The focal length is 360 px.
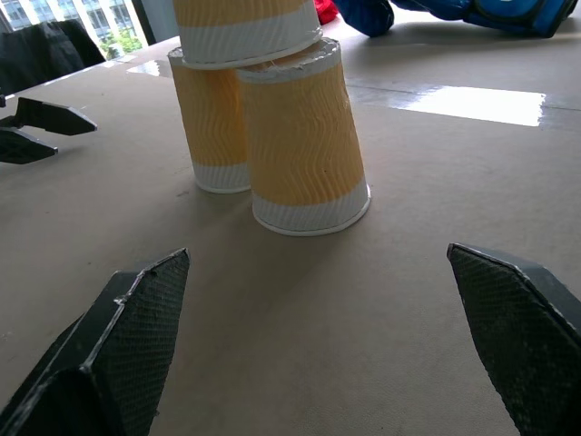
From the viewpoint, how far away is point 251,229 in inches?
8.32

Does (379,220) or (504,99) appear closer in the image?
(379,220)

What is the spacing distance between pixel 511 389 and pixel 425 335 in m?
0.063

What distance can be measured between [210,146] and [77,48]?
1.061 meters

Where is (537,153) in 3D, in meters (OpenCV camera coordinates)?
(0.147, -0.038, 0.211)

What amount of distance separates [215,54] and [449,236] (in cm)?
14.3

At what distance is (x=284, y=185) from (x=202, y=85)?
0.276 ft

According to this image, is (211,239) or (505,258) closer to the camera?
(505,258)

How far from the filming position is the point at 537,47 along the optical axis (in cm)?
35.0

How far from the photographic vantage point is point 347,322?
0.489 feet

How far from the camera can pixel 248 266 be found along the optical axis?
0.610 feet

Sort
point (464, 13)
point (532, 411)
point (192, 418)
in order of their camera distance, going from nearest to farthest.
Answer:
point (532, 411) → point (192, 418) → point (464, 13)

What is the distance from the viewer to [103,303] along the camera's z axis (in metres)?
0.069

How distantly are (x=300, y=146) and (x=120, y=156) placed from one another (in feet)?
0.739

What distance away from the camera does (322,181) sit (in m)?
0.185

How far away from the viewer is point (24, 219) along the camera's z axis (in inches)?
10.77

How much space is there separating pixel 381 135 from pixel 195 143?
13.2 centimetres

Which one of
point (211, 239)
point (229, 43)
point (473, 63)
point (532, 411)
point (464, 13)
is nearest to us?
point (532, 411)

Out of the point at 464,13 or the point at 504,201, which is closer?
the point at 504,201

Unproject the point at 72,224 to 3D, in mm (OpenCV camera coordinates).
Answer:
(-149, 4, 254)

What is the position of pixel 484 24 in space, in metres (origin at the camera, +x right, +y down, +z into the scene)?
(0.228, -0.222, 0.414)

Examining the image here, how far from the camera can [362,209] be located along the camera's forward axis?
0.203 meters

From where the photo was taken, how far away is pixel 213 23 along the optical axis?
0.558ft
